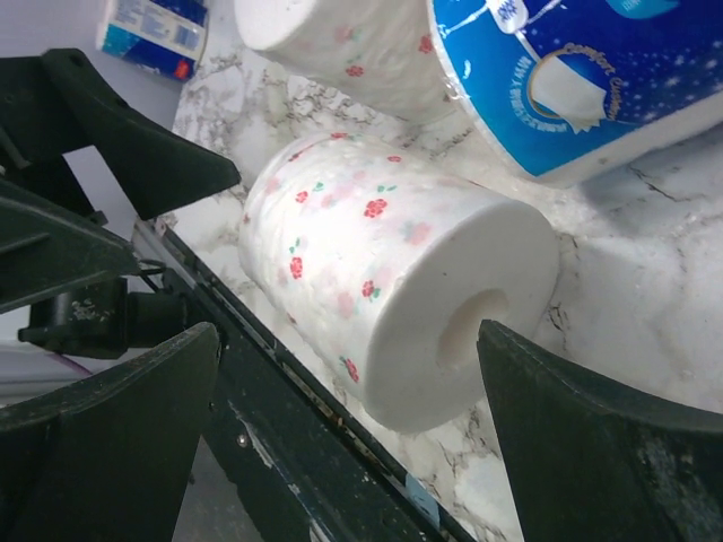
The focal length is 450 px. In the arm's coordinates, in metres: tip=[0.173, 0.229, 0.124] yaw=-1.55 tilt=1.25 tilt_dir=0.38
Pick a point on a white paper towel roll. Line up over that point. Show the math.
White paper towel roll: at (382, 253)
Spot straight below the gripper: (356, 332)
Gap right in the picture ~ 0.012 m
Gap up in the picture ~ 0.026 m
Picture right, in the arm's axes = (cos(yaw), sin(yaw)) = (cos(-1.55), sin(-1.55)) = (0.021, -1.000)
Picture up, in the arm's axes = (-sin(yaw), cos(yaw)) = (1.000, 0.021)
Move = gap right * picture right + gap up * picture up = 0.012 * (0.021, -1.000) + 0.026 * (1.000, 0.021) = (0.026, -0.011) m
Goal = tip + move = (0.173, 0.229) + (0.026, -0.011) = (0.199, 0.218) m
Length of the move = sqrt(0.026**2 + (-0.011)**2) = 0.028 m
Lined up before moving (within 0.02 m)? 0.028 >= 0.02, so no
